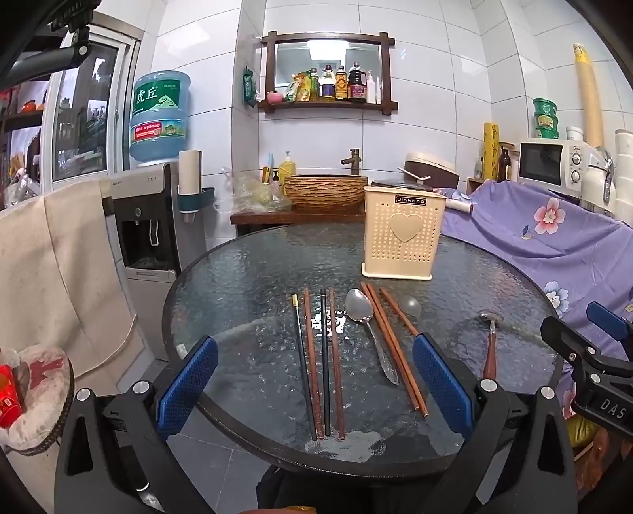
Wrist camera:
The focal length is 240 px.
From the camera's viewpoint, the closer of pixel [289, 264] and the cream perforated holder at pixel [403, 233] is the cream perforated holder at pixel [403, 233].
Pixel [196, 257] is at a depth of 100.5 cm.
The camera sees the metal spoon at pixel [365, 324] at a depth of 30.3 cm.
